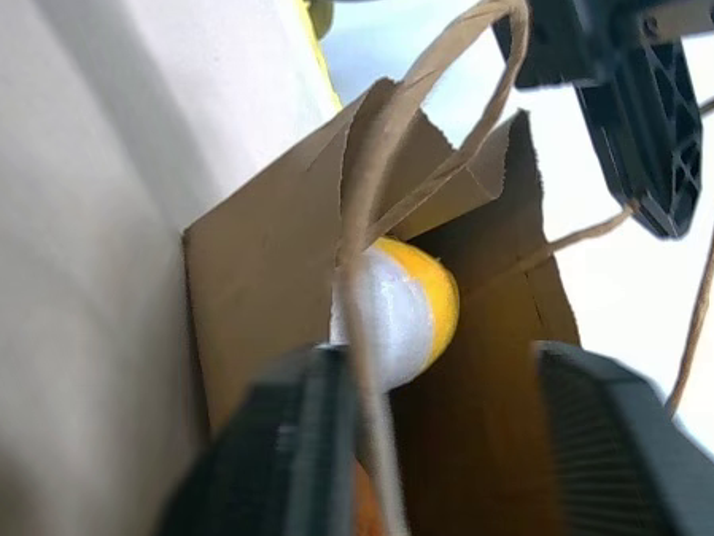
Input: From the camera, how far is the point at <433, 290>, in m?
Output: around 0.174 metres
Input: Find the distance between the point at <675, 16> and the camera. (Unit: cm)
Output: around 15.2 centimetres
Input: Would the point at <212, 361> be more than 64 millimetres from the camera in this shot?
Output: yes
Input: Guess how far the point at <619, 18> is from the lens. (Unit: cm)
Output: around 15.7 centimetres
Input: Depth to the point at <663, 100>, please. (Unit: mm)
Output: around 174 millimetres
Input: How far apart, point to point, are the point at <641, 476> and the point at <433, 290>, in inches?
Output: around 4.4 inches
